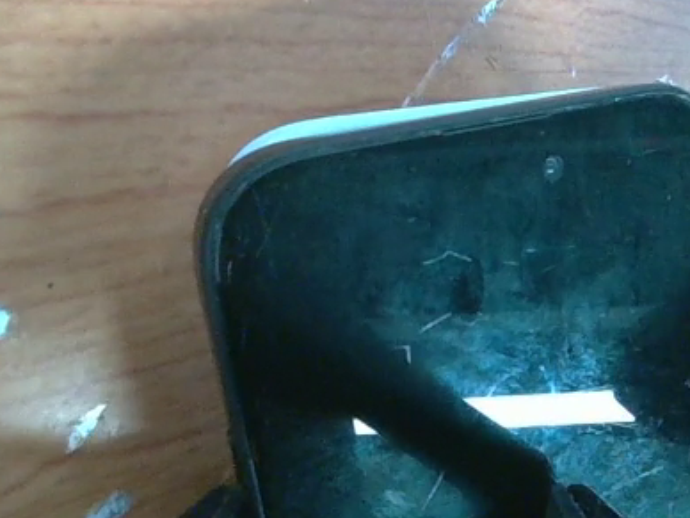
The surface at x=449, y=178 has a depth from the camera of 8.7 centimeters.
The surface at x=212, y=127 lies at roughly 9.1 centimeters from the camera.
The z-distance from the camera to the surface at x=82, y=495 is 8.3 centimeters.
